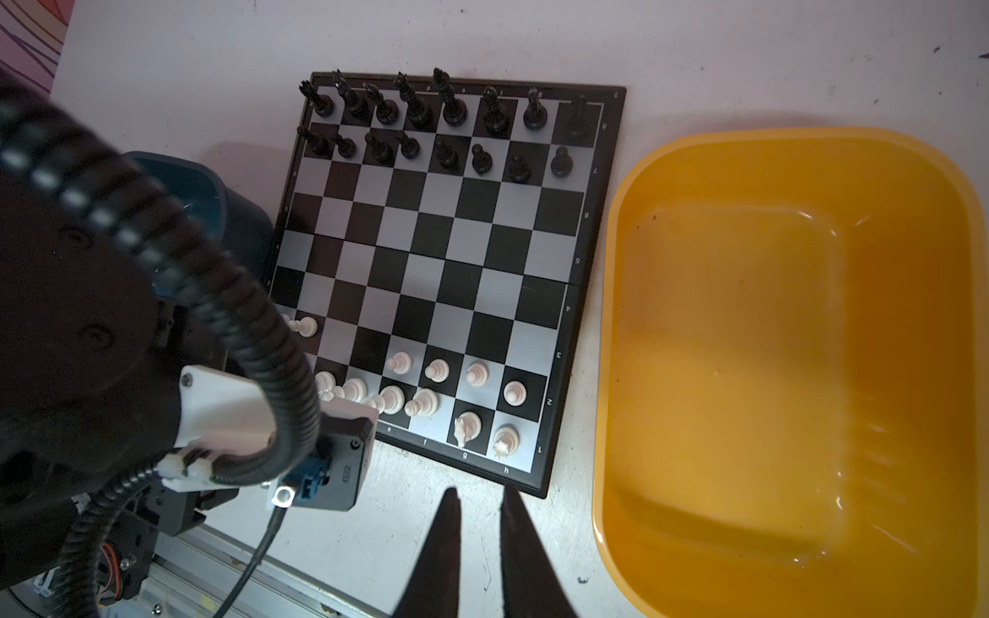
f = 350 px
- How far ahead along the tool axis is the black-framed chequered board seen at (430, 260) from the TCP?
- Still 20.3 cm.
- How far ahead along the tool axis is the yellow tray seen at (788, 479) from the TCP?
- Still 8.6 cm.
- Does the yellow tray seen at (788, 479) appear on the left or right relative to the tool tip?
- Looks like right.
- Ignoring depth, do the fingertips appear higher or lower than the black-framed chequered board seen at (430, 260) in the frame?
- The fingertips are lower in the frame.
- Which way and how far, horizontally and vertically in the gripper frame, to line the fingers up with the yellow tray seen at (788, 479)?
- Go 20.0 cm right and 10.2 cm down.
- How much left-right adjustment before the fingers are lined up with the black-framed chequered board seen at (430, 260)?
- Close to 3.3 cm left.
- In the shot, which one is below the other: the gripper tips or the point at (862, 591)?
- In the shot, the point at (862, 591) is below the gripper tips.
